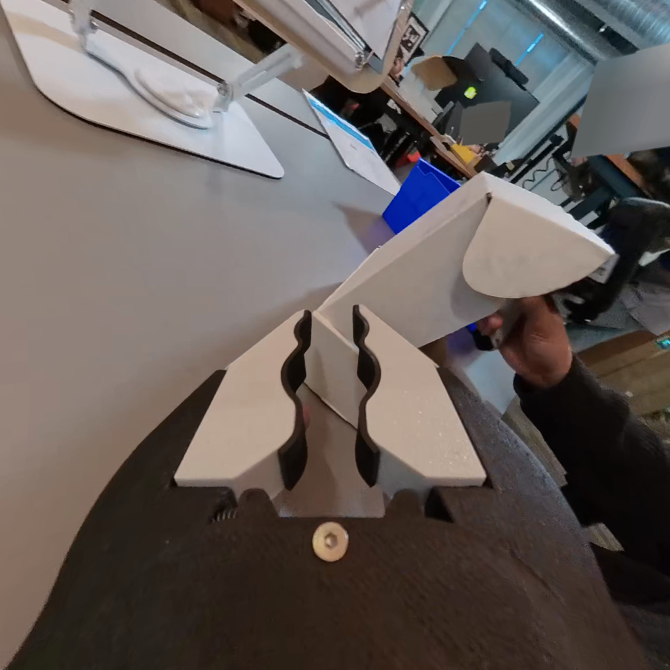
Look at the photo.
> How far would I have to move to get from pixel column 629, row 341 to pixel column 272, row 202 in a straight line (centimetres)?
~286 cm
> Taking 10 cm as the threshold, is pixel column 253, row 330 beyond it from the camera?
yes
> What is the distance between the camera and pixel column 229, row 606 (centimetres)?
~4 cm
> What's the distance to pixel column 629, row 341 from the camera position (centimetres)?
~214 cm
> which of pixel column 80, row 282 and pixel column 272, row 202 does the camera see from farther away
pixel column 272, row 202
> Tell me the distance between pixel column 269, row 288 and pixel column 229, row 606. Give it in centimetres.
~22 cm
